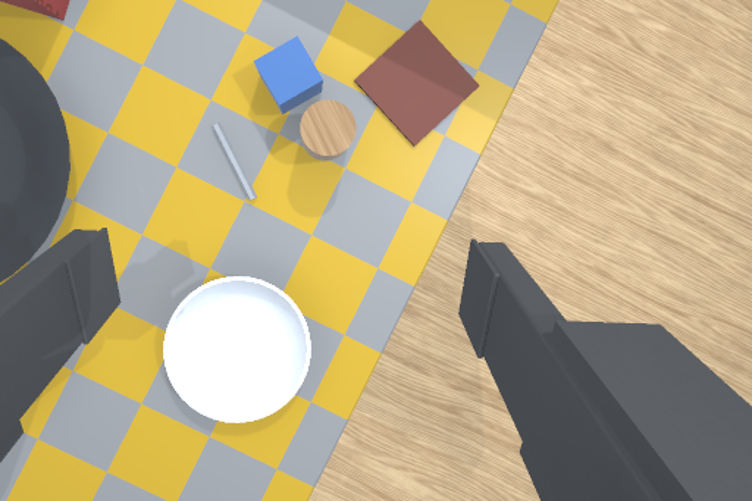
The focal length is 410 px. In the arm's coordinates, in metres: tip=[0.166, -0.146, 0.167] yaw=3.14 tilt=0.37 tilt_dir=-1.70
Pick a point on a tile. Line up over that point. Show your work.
Tile: pixel (416, 83)
Where the gripper would land: (302, 218)
Offset right in the image ≈ 0.085 m
Offset up in the image ≈ 0.108 m
Image right, in the arm's axes = (cos(yaw), sin(yaw)) = (cos(3.14), sin(3.14)) = (-1.000, 0.002)
Image up, in the arm's axes = (-sin(yaw), cos(yaw)) = (-0.002, -1.000)
Move = offset right · image right + offset up · image up = 0.085 · (-1.000, 0.002) + 0.108 · (-0.002, -1.000) = (-0.085, -0.108) m
Target = tip + move = (0.166, -0.146) + (-0.085, -0.108) = (0.081, -0.254) m
Distance to move = √((-0.085)² + (-0.108)²) = 0.137 m
Lined up already (within 0.02 m)? 0.137 ≥ 0.02, so no
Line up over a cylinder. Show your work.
Cylinder: pixel (328, 130)
Where the gripper would land: (302, 218)
Offset right in the image ≈ 0.016 m
Offset up in the image ≈ 0.063 m
Image right, in the arm's axes = (cos(yaw), sin(yaw)) = (cos(3.14), sin(3.14)) = (-1.000, 0.002)
Image up, in the arm's axes = (-sin(yaw), cos(yaw)) = (-0.002, -1.000)
Move = offset right · image right + offset up · image up = 0.016 · (-1.000, 0.002) + 0.063 · (-0.002, -1.000) = (-0.016, -0.063) m
Target = tip + move = (0.166, -0.146) + (-0.016, -0.063) = (0.150, -0.209) m
Distance to move = √((-0.016)² + (-0.063)²) = 0.065 m
Lined up already (within 0.02 m)? 0.065 ≥ 0.02, so no
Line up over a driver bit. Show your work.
Driver bit: pixel (234, 162)
Where the gripper would land: (302, 218)
Offset right in the image ≈ -0.054 m
Offset up in the image ≈ 0.042 m
Image right, in the arm's axes = (cos(yaw), sin(yaw)) = (cos(3.14), sin(3.14)) = (-1.000, 0.002)
Image up, in the arm's axes = (-sin(yaw), cos(yaw)) = (-0.002, -1.000)
Move = offset right · image right + offset up · image up = -0.054 · (-1.000, 0.002) + 0.042 · (-0.002, -1.000) = (0.054, -0.042) m
Target = tip + move = (0.166, -0.146) + (0.054, -0.042) = (0.220, -0.188) m
Distance to move = √(0.054² + (-0.042)²) = 0.068 m
Lined up already (within 0.02 m)? 0.068 ≥ 0.02, so no
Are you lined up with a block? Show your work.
Block: pixel (290, 75)
Where the gripper would land: (302, 218)
Offset right in the image ≈ -0.011 m
Offset up in the image ≈ 0.101 m
Image right, in the arm's axes = (cos(yaw), sin(yaw)) = (cos(3.14), sin(3.14)) = (-1.000, 0.002)
Image up, in the arm's axes = (-sin(yaw), cos(yaw)) = (-0.002, -1.000)
Move = offset right · image right + offset up · image up = -0.011 · (-1.000, 0.002) + 0.101 · (-0.002, -1.000) = (0.011, -0.101) m
Target = tip + move = (0.166, -0.146) + (0.011, -0.101) = (0.177, -0.247) m
Distance to move = √(0.011² + (-0.101)²) = 0.102 m
Lined up (within 0.02 m)? 0.102 ≥ 0.02, so no
